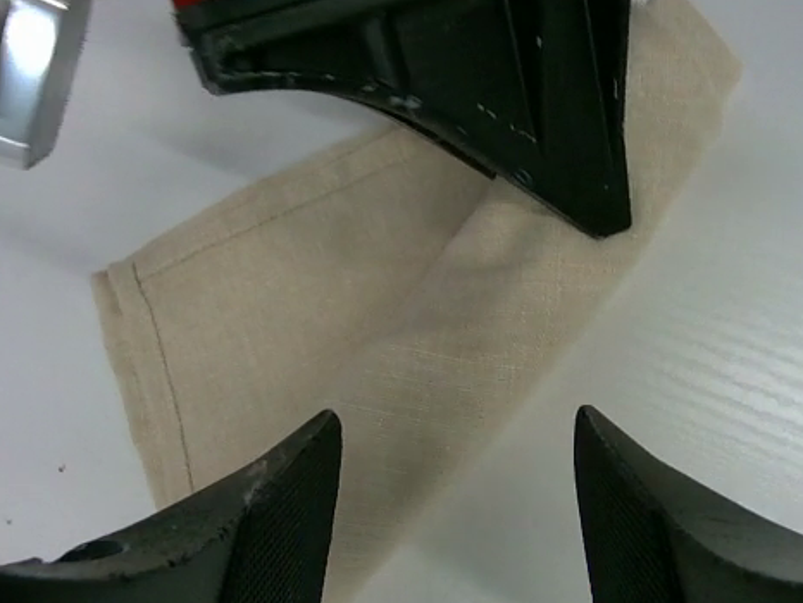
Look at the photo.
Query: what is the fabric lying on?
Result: a white surface
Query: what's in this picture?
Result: a folded beige cloth with stitched hems lies on a white surface, with black gripper parts at the top and bottom edges and a bit of shiny metal in the top left corner.
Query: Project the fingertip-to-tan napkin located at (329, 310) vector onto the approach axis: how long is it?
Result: 7.9 centimetres
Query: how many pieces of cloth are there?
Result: there's one piece of cloth.
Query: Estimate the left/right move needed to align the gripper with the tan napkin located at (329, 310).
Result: left by 4.4 centimetres
